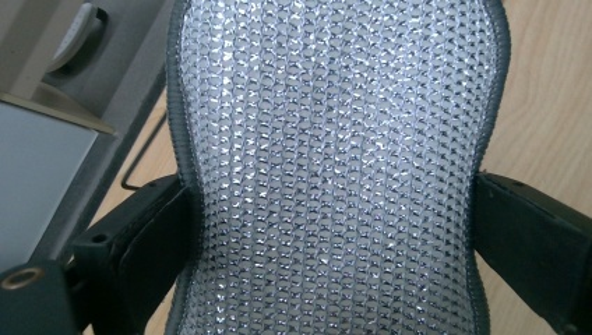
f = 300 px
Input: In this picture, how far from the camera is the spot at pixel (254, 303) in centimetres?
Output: 8.3 cm.
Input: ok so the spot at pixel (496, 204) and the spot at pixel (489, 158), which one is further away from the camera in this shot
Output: The spot at pixel (489, 158).
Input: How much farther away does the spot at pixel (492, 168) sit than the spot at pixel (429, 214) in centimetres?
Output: 15.3 cm.
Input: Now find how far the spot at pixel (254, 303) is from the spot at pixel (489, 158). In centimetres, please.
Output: 22.8 cm.
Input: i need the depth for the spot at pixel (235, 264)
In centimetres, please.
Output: 8.2 cm.
